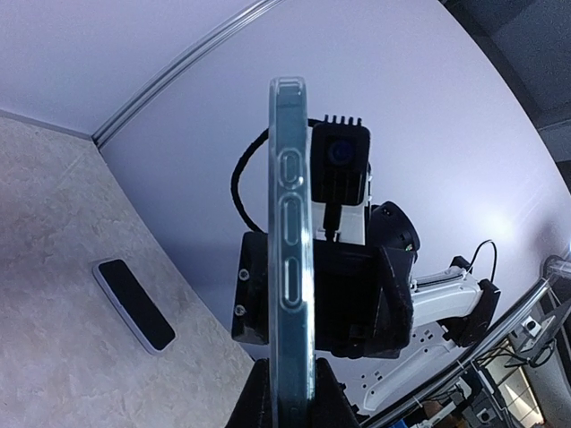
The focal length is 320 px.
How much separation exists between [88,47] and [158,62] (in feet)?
0.689

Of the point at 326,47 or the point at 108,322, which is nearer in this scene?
the point at 108,322

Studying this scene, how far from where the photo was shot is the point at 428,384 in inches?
26.91

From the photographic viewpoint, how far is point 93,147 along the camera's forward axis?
2.010ft

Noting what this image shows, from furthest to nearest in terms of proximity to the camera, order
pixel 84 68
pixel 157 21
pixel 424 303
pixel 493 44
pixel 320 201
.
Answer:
pixel 493 44 → pixel 157 21 → pixel 84 68 → pixel 424 303 → pixel 320 201

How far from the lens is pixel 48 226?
344 millimetres

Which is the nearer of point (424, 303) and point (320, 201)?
point (320, 201)

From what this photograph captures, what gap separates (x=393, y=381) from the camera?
0.453 m

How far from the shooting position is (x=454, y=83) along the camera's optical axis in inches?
26.02

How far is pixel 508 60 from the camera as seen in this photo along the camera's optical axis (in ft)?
7.478

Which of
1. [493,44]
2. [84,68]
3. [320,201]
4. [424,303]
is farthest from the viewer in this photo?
[493,44]

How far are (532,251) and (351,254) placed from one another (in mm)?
790

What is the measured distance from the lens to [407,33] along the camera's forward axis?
0.661 meters

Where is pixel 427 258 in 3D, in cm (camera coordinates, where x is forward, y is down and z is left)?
(68.3, 10.3, -32.9)

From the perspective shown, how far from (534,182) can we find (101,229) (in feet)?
3.258

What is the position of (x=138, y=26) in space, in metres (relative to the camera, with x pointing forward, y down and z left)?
(0.480, -0.354, 0.277)

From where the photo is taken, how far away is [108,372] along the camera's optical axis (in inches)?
11.26

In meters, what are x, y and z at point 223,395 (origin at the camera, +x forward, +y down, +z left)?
(0.443, 0.290, 0.099)

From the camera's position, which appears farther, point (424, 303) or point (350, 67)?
point (350, 67)

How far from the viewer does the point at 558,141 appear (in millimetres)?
2203

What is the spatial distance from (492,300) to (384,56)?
1.901 ft

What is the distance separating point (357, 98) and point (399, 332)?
615mm

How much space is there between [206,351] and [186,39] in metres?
0.649
